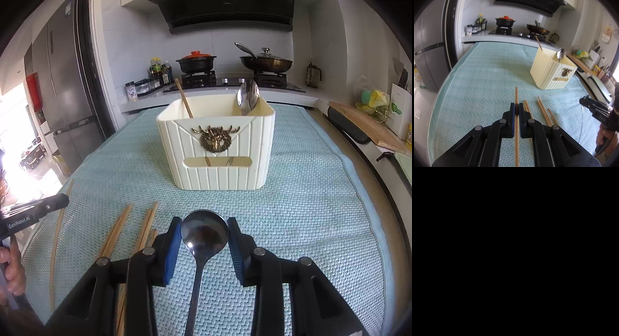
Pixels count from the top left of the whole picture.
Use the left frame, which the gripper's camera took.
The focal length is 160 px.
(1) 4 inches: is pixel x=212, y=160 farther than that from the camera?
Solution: yes
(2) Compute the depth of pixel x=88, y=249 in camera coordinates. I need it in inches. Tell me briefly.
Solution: Looks like 7 inches.
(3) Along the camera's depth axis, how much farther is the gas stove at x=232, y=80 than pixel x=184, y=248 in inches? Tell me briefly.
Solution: 22 inches behind.
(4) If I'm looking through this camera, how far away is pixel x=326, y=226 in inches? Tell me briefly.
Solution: About 7 inches.
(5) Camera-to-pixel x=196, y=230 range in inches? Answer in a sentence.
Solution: The depth is 4 inches.
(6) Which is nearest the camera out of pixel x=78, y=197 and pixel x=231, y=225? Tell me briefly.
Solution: Going with pixel x=231, y=225.
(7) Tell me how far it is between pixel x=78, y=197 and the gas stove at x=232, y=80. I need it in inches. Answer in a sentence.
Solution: I'd say 34 inches.
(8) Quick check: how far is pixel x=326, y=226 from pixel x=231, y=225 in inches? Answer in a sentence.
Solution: It's about 7 inches.
